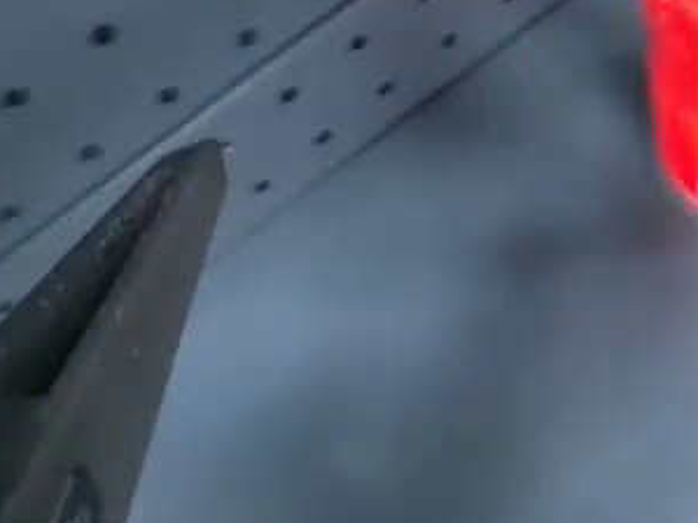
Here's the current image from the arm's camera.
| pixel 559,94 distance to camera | 23.5 centimeters |
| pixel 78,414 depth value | 8.6 centimeters |
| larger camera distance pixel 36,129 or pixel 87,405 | pixel 36,129 |
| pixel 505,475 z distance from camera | 20.0 centimeters |
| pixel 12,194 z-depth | 20.2 centimeters |
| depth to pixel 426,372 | 21.8 centimeters |
